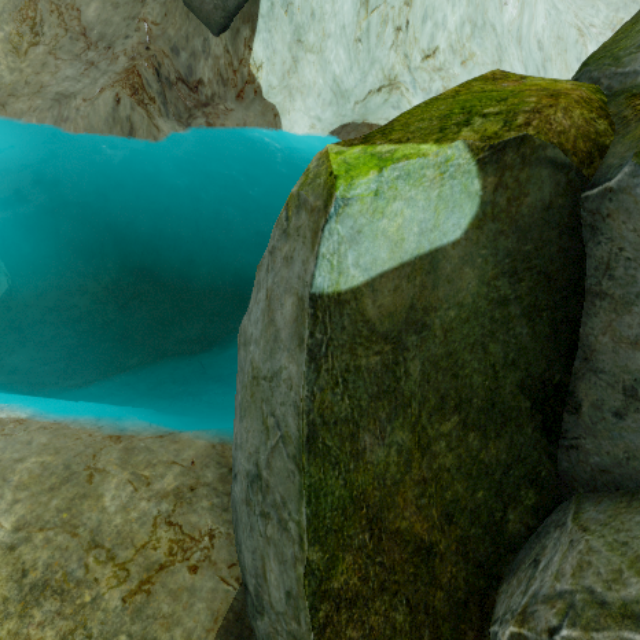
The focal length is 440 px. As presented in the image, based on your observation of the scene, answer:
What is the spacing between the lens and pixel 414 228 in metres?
3.89

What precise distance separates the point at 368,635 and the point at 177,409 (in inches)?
241

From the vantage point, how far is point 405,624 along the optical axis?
4317mm

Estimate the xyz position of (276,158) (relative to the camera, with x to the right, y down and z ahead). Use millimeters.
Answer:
(-1773, -6612, 17260)

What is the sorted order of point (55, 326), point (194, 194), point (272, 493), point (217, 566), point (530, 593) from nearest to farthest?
point (530, 593)
point (272, 493)
point (217, 566)
point (55, 326)
point (194, 194)

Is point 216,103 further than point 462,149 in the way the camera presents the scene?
Yes

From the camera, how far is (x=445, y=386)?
4.18m

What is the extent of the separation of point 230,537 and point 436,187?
5.20 m

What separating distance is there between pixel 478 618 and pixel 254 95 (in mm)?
18356

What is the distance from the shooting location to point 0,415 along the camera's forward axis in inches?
274

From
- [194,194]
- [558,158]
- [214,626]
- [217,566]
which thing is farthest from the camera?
[194,194]

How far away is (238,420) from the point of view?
583 cm

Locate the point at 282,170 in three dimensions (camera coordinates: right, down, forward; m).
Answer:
(-1.54, -6.07, 17.20)

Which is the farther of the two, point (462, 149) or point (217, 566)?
point (217, 566)

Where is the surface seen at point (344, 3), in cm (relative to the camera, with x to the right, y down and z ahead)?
(100, -1319, 1706)

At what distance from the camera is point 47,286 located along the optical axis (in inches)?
590

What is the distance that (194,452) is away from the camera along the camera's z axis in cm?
706

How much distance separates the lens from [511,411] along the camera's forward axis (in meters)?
4.11

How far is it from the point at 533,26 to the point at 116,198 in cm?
2449

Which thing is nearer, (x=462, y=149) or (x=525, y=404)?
(x=462, y=149)

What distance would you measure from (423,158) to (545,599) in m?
3.37

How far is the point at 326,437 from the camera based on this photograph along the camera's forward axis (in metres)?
4.35

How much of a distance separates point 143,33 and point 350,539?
58.9 ft
